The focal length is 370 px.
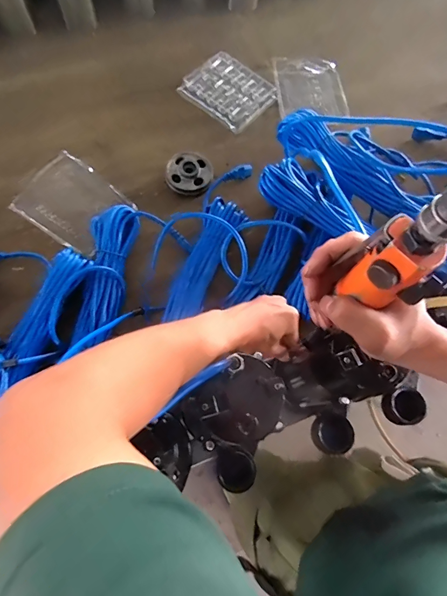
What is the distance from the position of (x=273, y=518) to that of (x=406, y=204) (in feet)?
1.785

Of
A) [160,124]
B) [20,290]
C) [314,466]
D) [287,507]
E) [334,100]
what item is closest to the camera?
[287,507]

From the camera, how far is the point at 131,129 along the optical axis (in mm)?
741

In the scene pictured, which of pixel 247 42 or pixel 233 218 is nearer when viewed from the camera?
pixel 233 218

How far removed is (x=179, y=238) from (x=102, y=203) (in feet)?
0.572

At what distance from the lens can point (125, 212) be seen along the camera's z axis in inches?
25.00

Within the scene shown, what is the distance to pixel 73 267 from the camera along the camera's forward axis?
0.593 m

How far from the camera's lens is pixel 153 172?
2.369 ft

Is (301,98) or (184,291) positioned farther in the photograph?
(301,98)

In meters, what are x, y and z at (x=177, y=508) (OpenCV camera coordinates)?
(-0.020, 0.088, 0.157)

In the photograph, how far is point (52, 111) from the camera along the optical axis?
0.751 meters

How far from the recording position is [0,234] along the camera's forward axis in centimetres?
65.3

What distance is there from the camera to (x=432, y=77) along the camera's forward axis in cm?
90.5

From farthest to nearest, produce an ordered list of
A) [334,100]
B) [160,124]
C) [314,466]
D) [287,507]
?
1. [334,100]
2. [160,124]
3. [314,466]
4. [287,507]

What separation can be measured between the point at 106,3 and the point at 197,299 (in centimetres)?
88.3

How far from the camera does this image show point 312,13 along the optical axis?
93.7 cm

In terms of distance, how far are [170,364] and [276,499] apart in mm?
379

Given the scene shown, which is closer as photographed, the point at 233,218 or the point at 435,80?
the point at 233,218

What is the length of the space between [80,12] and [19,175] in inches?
16.89

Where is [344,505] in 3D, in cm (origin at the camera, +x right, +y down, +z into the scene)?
(15.2, 26.0, 47.9)

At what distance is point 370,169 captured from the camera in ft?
2.126

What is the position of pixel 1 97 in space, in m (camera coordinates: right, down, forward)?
(-0.463, -0.419, 0.751)

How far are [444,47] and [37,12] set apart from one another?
0.966m
